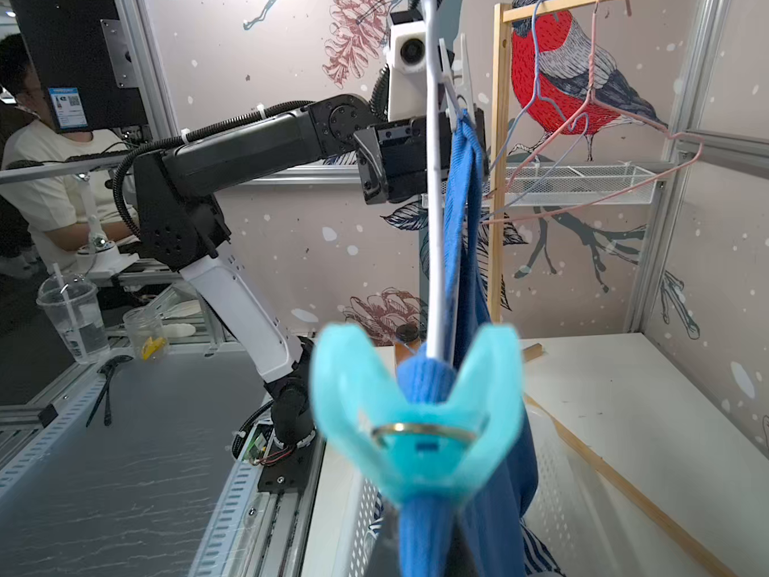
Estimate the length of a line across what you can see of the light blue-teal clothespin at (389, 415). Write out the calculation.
Real span ≈ 3.4 cm
Endpoints: (314, 415), (523, 416)
Span in the image = √((523 − 314)² + (416 − 415)²) = 209 px
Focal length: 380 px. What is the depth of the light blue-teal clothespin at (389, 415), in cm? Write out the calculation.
Depth = focal length × real span / span in the image = 380 × 3.4 / 209 = 6.2 cm
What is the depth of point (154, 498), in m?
0.56
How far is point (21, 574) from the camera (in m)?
0.48
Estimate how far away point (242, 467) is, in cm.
60.8
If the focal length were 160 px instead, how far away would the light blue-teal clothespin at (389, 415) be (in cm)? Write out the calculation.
Depth = focal length × real span / span in the image = 160 × 3.4 / 209 = 2.6 cm
